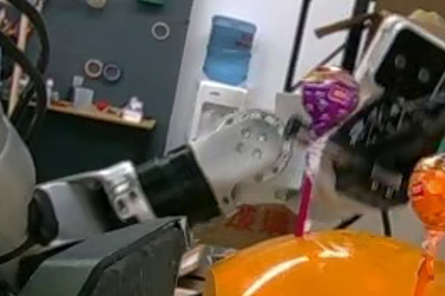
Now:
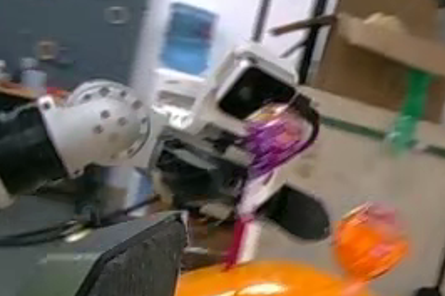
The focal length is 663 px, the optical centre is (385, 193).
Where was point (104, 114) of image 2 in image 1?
moved
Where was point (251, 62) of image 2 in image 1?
moved
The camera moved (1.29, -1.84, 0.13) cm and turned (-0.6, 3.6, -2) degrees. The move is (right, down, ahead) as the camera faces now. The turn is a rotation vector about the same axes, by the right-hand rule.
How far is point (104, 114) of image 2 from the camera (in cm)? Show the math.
Same point in image 1: it moved, so can't triangulate
Depth ~ 43.0 cm
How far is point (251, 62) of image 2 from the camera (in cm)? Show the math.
Same point in image 1: it moved, so can't triangulate
Depth ~ 41.5 cm
